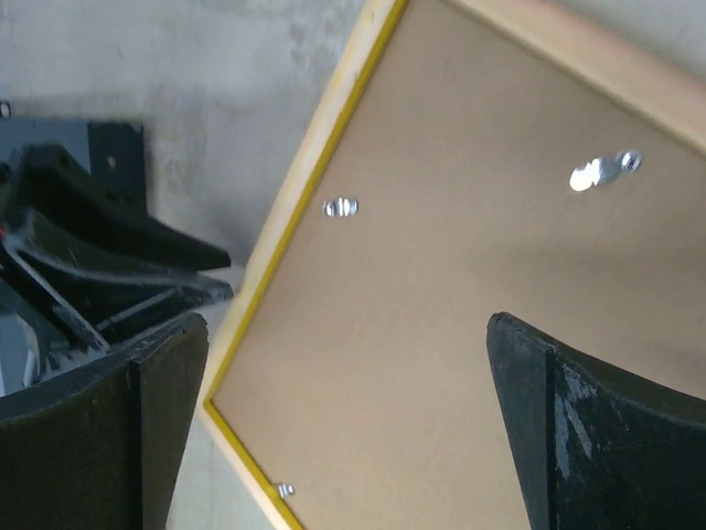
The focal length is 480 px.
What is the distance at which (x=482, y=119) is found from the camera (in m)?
0.212

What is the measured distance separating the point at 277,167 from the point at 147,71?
0.519 ft

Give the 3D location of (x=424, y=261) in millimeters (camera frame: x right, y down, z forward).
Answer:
(35, -2, 238)

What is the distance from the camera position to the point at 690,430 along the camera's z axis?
0.061 metres

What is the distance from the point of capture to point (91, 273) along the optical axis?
0.786 feet

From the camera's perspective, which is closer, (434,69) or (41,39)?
(434,69)

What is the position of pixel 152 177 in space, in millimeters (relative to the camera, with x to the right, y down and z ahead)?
(-160, -70, 381)

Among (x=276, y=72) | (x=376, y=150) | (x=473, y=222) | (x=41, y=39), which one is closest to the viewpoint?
(x=473, y=222)

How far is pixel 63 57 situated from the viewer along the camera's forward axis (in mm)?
444

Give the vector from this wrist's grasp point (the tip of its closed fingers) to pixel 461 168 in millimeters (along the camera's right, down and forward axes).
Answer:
(52, -62, 71)

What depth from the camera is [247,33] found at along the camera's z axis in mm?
294

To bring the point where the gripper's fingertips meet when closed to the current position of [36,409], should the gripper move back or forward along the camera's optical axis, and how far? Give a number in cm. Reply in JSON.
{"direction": "back", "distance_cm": 7.5}

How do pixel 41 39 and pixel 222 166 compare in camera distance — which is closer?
pixel 222 166

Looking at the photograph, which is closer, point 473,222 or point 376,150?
point 473,222

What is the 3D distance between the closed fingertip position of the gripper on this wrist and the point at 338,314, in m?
0.129

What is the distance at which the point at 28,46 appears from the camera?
0.488 m

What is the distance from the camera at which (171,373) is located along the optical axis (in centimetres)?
11.9

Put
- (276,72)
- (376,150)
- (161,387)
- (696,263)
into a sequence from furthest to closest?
1. (276,72)
2. (376,150)
3. (696,263)
4. (161,387)

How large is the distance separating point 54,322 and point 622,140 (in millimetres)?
280

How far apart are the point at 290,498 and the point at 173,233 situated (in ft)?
0.650

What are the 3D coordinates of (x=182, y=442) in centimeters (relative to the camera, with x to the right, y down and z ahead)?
(-4.6, 4.7, 12.7)

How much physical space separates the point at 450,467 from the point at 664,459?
0.644 feet

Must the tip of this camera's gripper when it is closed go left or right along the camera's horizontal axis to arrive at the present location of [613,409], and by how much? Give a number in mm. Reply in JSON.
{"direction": "right", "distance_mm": 45}

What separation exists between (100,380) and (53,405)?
1.3cm

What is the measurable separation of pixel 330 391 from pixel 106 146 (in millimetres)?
248

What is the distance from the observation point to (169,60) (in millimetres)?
346

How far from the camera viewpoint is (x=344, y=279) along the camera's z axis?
0.889ft
